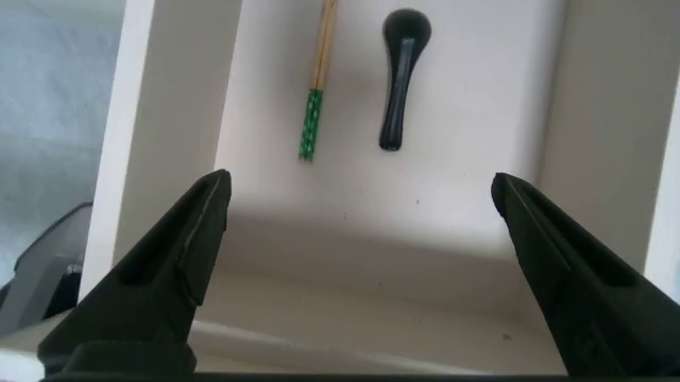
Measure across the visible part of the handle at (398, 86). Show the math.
Actual size ≈ 11.0 cm
Opposite edges: (389, 150), (405, 39)
Size in the image = √((405 − 389)² + (150 − 39)²) = 112 px
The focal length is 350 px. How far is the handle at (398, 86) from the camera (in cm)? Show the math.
Distance from the camera = focal length × actual size / size in the image = 350 × 11.0 / 112 = 34.4 cm
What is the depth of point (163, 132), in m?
0.260
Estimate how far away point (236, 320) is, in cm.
23.7
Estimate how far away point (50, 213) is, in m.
0.729
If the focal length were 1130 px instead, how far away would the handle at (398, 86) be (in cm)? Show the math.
Distance from the camera = focal length × actual size / size in the image = 1130 × 11.0 / 112 = 111.0 cm
